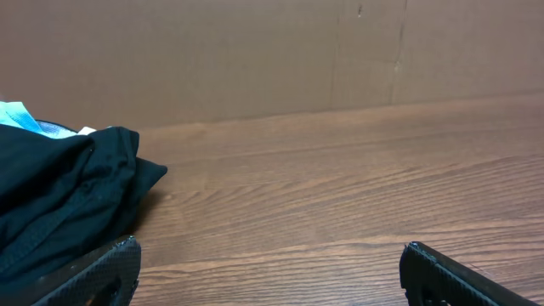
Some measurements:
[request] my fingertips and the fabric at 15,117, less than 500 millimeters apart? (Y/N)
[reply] Y
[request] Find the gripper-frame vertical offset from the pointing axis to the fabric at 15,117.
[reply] The up/down move of the end effector in its own frame that lines it up with the fabric at 15,117 is 30 millimeters down.
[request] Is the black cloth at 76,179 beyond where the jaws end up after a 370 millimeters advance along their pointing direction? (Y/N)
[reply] N
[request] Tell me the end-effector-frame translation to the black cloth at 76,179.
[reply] It's 188 millimeters to the left, 66 millimeters down and 154 millimeters forward.
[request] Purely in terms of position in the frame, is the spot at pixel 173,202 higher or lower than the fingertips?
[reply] In the frame, the spot at pixel 173,202 appears higher than the fingertips.
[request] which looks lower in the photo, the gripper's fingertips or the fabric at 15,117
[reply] In the photo, the gripper's fingertips appear lower than the fabric at 15,117.
